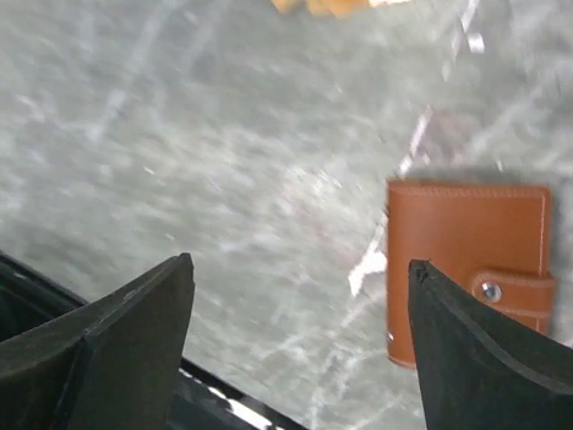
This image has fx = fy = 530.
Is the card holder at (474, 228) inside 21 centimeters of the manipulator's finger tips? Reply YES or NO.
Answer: YES
